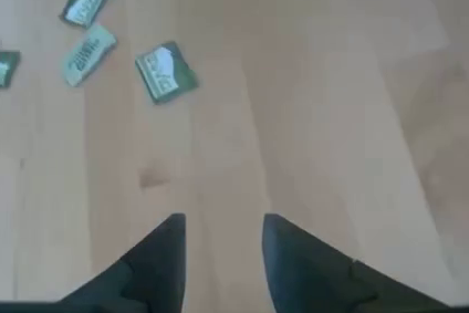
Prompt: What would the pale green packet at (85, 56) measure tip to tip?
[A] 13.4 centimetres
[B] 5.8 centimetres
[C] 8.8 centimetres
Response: B

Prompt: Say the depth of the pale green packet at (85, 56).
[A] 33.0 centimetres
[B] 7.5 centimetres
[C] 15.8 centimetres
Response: A

